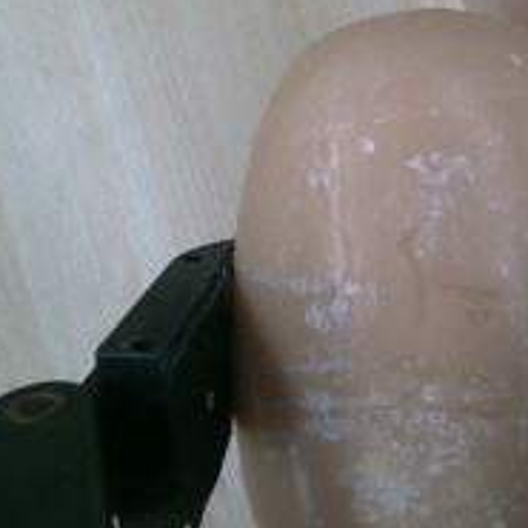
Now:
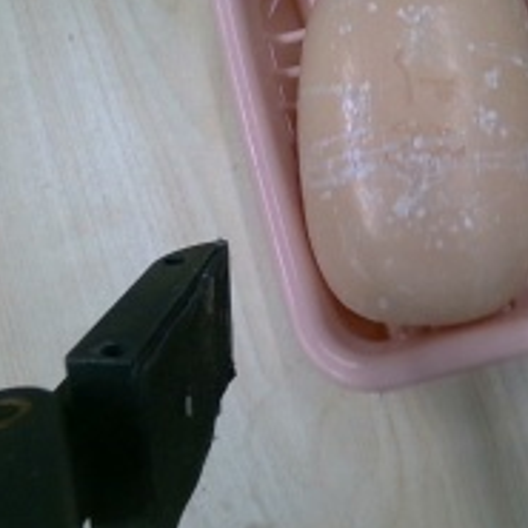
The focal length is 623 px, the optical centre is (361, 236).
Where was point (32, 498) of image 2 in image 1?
on the gripper
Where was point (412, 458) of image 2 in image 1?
out of view
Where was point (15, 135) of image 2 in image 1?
out of view
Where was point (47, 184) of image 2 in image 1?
out of view
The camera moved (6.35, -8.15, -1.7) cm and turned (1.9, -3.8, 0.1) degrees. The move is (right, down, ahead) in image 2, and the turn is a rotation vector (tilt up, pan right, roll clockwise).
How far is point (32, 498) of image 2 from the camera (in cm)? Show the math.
In image 1: it moves with the camera, so can't triangulate
Depth by eye ≈ 5.3 cm
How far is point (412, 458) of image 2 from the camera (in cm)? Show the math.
In image 1: out of view, so can't triangulate
Depth by eye ≈ 17.4 cm
